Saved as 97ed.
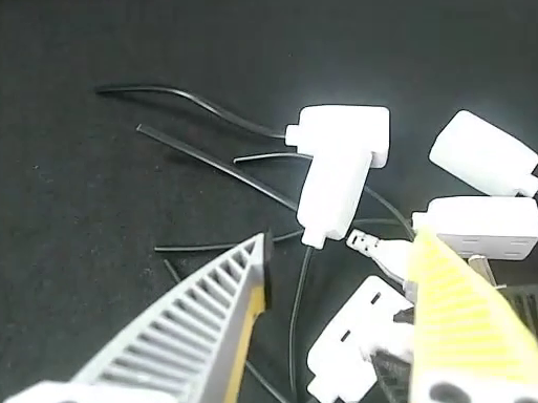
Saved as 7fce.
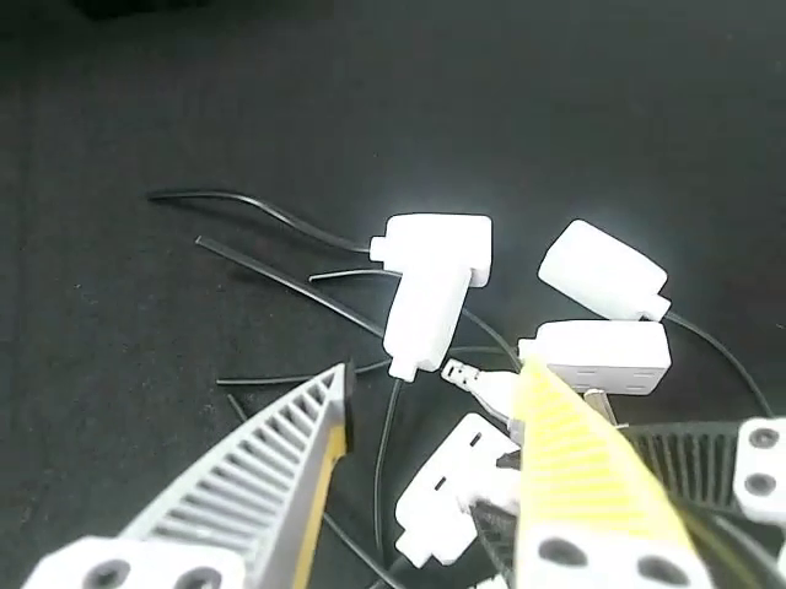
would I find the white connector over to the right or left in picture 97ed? right
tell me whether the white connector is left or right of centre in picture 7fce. right
